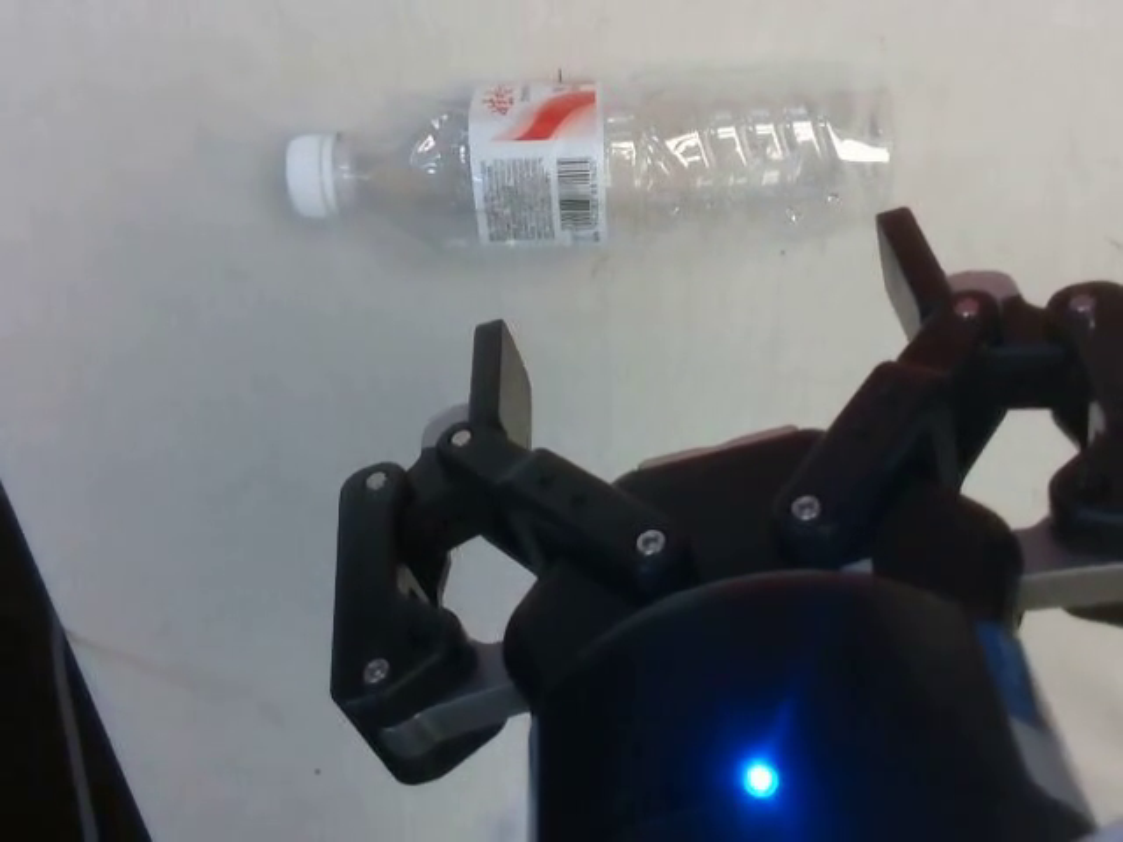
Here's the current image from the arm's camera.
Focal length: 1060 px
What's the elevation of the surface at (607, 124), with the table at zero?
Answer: It's 2.2 in up.
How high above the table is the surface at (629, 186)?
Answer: It's 2.6 in up.
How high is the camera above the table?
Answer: The camera is at 17.0 in.
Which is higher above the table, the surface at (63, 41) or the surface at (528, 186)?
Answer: The surface at (528, 186) is higher.
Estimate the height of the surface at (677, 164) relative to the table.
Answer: Its height is 2.4 in.
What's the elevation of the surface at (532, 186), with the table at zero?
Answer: Its height is 2.5 in.
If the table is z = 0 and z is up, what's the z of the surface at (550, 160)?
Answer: Its height is 2.5 in.
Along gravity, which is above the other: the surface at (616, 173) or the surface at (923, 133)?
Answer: It's the surface at (616, 173).
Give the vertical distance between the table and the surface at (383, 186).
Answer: It's 1.8 in up.
